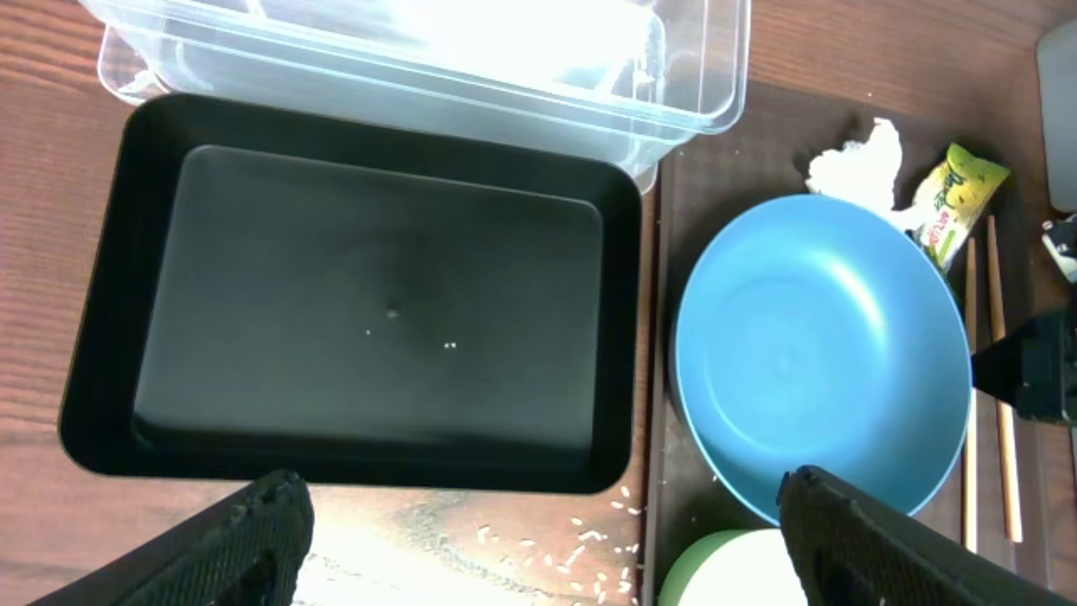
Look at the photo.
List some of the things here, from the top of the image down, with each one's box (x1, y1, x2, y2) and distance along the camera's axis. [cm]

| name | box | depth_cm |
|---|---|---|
| clear plastic container | [81, 0, 751, 190] | 37.0 |
| black rectangular tray | [643, 82, 1050, 604] | 37.4 |
| black rectangular tray | [59, 96, 641, 493] | 30.7 |
| crumpled white tissue | [806, 118, 927, 231] | 36.3 |
| green snack packet | [914, 143, 1010, 271] | 40.2 |
| blue plate | [673, 195, 971, 524] | 37.1 |
| wooden chopstick | [988, 215, 1023, 542] | 39.5 |
| wooden chopstick | [963, 237, 978, 552] | 38.0 |
| green bowl | [658, 529, 806, 606] | 29.2 |

